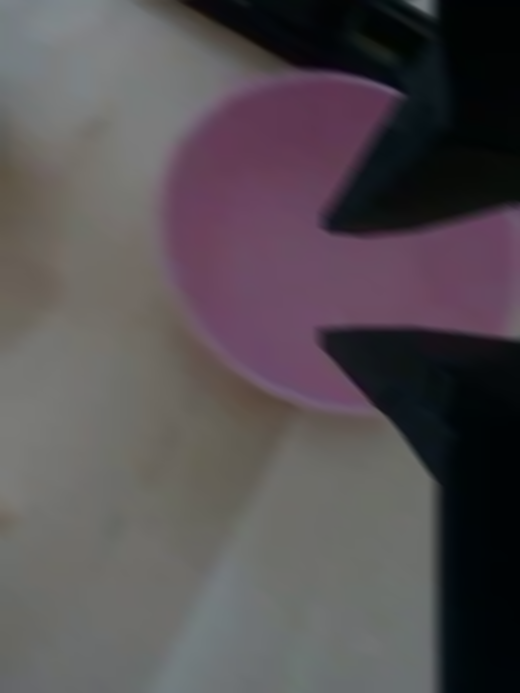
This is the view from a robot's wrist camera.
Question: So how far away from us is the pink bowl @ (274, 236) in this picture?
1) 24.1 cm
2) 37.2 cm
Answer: 1)

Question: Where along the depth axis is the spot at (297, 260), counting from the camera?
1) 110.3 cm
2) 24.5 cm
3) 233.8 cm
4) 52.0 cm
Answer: 2)

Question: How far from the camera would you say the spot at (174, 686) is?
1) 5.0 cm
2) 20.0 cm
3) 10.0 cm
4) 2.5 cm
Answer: 2)

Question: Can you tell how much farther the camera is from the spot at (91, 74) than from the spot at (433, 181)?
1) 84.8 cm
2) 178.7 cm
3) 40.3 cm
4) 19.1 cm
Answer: 4)

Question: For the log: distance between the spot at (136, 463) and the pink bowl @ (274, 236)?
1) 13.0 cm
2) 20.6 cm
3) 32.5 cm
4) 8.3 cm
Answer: 1)

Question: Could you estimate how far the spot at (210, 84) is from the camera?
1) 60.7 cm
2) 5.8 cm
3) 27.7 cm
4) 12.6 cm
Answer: 3)

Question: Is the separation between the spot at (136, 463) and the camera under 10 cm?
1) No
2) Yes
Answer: 1)

